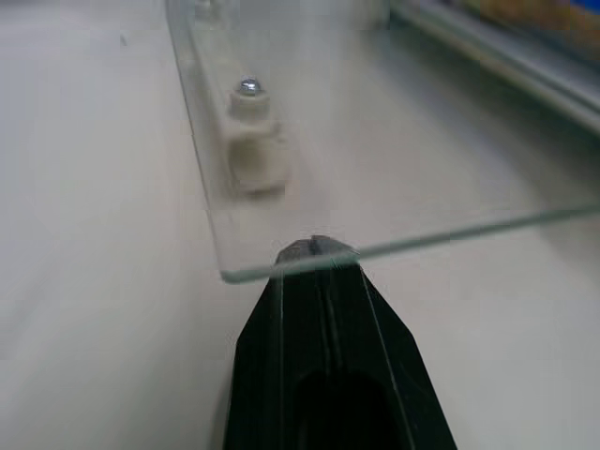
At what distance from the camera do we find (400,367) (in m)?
0.06

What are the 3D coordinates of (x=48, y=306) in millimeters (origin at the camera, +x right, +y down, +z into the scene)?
(-75, 25, 111)

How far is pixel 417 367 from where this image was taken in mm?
62

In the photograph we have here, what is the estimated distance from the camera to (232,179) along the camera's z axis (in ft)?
0.47

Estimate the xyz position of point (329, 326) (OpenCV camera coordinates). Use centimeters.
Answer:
(0.6, 1.8, 6.4)

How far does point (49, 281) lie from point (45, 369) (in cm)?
3.1

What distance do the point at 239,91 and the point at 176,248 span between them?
0.204ft

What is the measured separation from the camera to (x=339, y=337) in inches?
2.45

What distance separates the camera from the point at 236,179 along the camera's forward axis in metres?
0.14

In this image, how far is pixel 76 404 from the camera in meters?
0.09

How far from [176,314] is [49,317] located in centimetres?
3.7

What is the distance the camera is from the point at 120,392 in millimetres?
94

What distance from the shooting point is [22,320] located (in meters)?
0.11

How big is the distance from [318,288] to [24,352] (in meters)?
0.09

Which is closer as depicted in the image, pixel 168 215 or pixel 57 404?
pixel 57 404

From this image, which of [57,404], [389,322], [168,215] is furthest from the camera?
[168,215]

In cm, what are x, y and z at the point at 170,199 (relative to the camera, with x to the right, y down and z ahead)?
(-4.8, -1.0, 14.2)

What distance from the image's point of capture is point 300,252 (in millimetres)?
83

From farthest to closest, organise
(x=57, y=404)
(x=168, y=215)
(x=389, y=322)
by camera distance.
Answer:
(x=168, y=215) > (x=57, y=404) > (x=389, y=322)

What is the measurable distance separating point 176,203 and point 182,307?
1.80 inches
